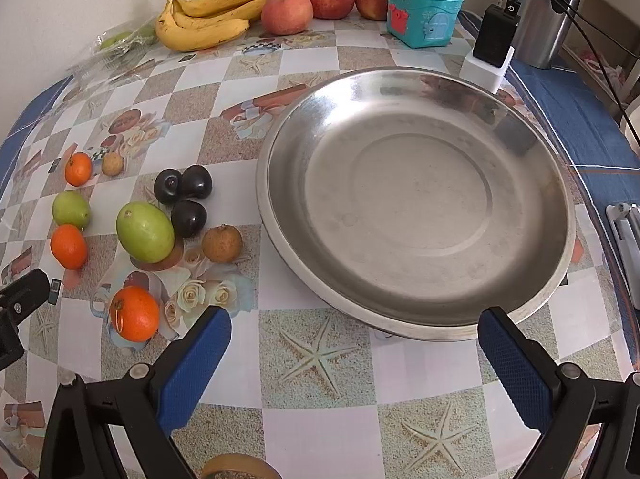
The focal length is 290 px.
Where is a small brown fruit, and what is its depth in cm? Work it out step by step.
Position in the image: (222, 242)
Endpoints: (221, 224), (221, 263)
Size in the image = 263 - 224 = 39 px
Actual size ≈ 2.4 cm
Depth = focal length · actual size / size in the image = 290 · 2.4 / 39 = 17.8 cm
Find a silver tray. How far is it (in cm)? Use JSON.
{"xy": [407, 195], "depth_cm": 21.3}
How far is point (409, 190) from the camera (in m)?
0.215
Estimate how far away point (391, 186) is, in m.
0.216
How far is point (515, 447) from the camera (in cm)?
12.4
